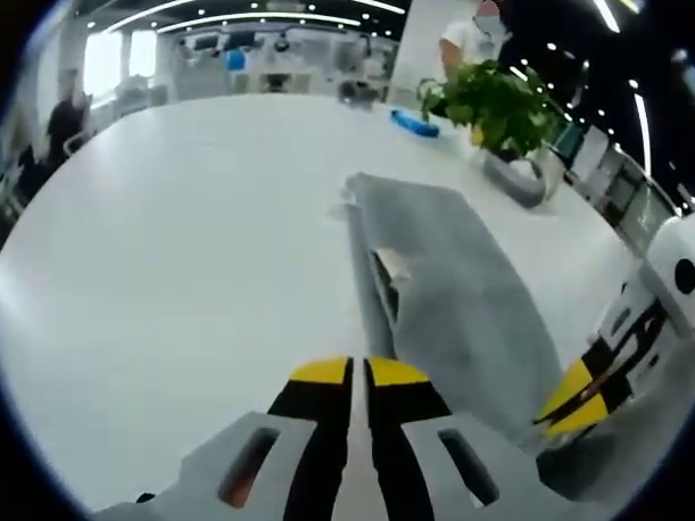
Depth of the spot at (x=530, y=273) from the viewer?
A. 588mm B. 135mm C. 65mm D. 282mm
D
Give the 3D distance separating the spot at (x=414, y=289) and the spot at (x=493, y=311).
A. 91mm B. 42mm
A
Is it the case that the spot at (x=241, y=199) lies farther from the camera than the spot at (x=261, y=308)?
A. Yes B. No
A
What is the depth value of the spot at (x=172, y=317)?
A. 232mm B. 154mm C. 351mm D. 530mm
B
